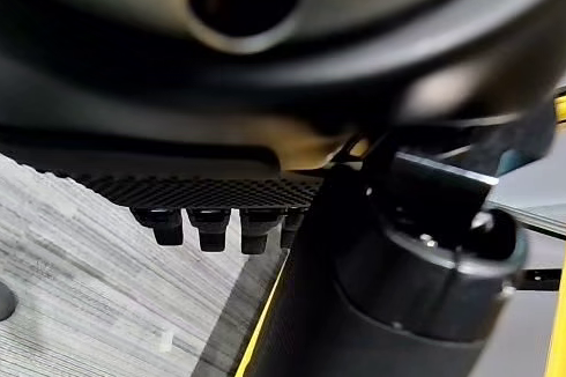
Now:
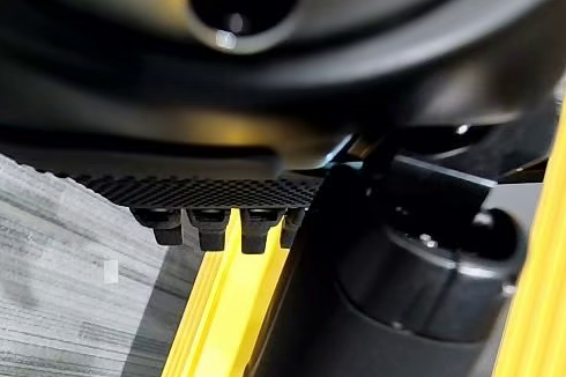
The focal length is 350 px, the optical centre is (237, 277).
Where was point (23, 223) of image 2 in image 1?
[105, 295]
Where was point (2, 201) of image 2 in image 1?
[93, 276]
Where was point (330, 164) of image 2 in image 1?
on the gripper
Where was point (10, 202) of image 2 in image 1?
[99, 278]
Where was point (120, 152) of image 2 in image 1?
on the gripper
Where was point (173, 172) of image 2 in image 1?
on the gripper
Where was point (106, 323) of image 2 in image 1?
out of view
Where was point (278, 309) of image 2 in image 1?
on the gripper
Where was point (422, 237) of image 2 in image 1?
on the gripper
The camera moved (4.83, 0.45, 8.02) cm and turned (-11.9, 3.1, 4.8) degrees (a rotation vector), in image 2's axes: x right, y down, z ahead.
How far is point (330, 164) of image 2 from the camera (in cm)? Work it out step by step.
Same point in image 1: it moves with the camera, so can't triangulate
Depth: about 6.4 cm
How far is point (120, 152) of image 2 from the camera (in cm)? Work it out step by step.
Same point in image 1: it moves with the camera, so can't triangulate
Depth: about 5.9 cm
